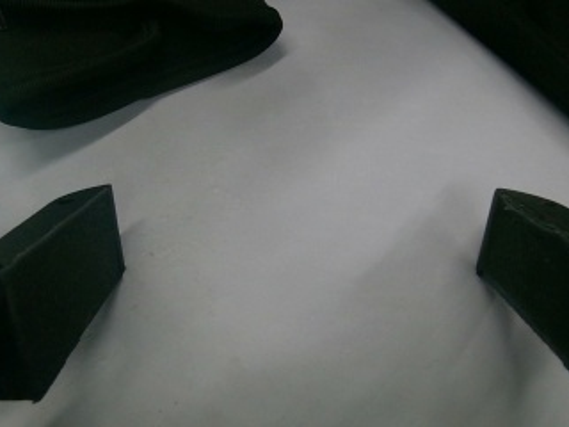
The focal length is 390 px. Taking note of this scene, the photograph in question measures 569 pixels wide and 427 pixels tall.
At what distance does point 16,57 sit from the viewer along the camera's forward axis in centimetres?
9.4

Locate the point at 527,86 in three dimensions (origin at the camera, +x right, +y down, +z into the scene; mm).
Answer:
(81, -42, 129)

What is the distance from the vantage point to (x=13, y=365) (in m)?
0.059

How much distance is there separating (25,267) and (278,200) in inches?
2.48

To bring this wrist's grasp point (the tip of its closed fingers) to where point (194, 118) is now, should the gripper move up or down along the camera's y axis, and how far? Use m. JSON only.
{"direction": "up", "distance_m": 0.031}

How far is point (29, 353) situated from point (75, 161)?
64mm

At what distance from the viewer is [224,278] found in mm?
98

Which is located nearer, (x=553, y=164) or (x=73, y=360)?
(x=73, y=360)

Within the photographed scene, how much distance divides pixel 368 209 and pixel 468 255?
0.095 feet

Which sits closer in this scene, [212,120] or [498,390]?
[498,390]

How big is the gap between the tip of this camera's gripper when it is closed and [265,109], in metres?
0.037

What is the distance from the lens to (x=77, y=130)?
111mm

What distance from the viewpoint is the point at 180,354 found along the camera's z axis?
9.0 cm

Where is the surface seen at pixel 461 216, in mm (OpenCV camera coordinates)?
(49, 1, 108)

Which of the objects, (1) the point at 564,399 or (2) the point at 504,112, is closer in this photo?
(1) the point at 564,399

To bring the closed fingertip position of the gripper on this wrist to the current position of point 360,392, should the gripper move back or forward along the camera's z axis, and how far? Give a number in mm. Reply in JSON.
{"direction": "back", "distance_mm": 23}

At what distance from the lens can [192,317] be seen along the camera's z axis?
0.307 feet

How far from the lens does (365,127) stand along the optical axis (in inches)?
4.67

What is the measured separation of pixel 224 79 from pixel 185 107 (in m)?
0.016

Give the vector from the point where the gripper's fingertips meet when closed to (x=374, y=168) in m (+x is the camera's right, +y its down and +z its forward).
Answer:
(0.019, -0.015, 0.001)

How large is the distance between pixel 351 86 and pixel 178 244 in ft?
0.241

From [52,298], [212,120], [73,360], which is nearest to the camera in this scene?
[52,298]

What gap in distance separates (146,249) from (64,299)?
3.2 cm

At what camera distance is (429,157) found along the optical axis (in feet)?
0.379

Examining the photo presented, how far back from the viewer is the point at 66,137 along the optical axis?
111 millimetres

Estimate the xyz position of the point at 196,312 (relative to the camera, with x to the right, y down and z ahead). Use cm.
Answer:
(-2.2, 2.4, 9.4)

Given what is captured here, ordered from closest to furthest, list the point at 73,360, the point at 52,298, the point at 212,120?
1. the point at 52,298
2. the point at 73,360
3. the point at 212,120
